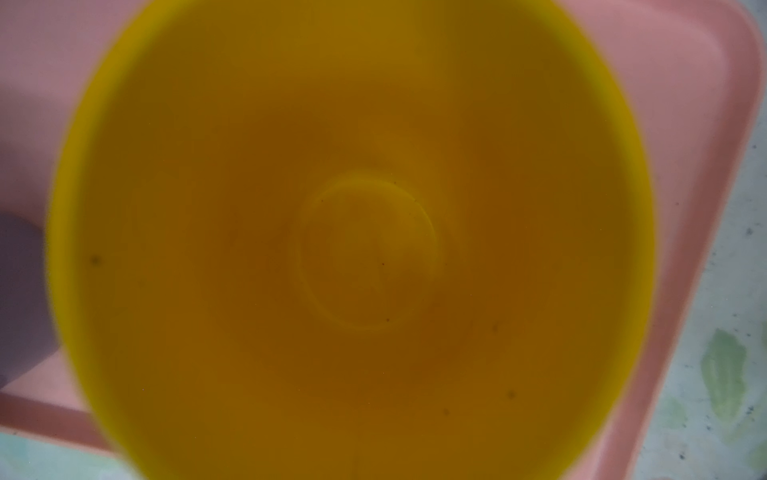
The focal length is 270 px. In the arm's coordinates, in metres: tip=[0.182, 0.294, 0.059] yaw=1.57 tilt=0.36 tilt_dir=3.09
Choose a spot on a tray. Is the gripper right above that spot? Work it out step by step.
Tray: at (683, 51)
Going straight down, the gripper lands at: (371, 345)
Offset right in the picture ≈ 0.154 m
Offset up in the picture ≈ 0.139 m
Picture right, in the arm's axes = (cos(yaw), sin(yaw)) = (cos(1.57), sin(1.57)) = (0.001, 1.000)
Picture up, in the arm's axes = (-sin(yaw), cos(yaw)) = (-1.000, 0.001)
Move = offset right · picture right + offset up · picture up = 0.154 · (0.001, 1.000) + 0.139 · (-1.000, 0.001) = (-0.139, 0.154) m
New position = tip + move = (0.182, 0.294) + (-0.139, 0.154) = (0.043, 0.448) m
Length of the move = √((-0.139)² + 0.154²) = 0.207 m
Lined up (within 0.02 m)? 0.207 ≥ 0.02, so no
